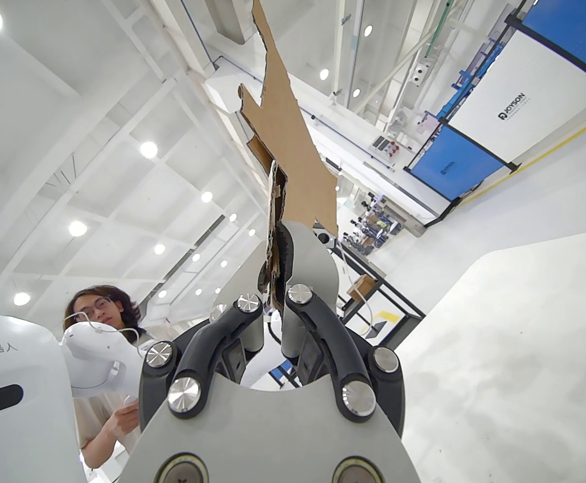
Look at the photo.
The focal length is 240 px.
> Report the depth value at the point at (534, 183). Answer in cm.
It's 222.1 cm away.
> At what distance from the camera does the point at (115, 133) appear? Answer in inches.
I'd estimate 105.6 in.
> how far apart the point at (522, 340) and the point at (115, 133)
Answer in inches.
Around 146.6 in.
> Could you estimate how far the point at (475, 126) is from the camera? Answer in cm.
Its depth is about 286.7 cm.
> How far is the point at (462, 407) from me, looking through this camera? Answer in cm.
I'd say 30.8 cm.
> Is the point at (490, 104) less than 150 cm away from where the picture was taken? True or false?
false
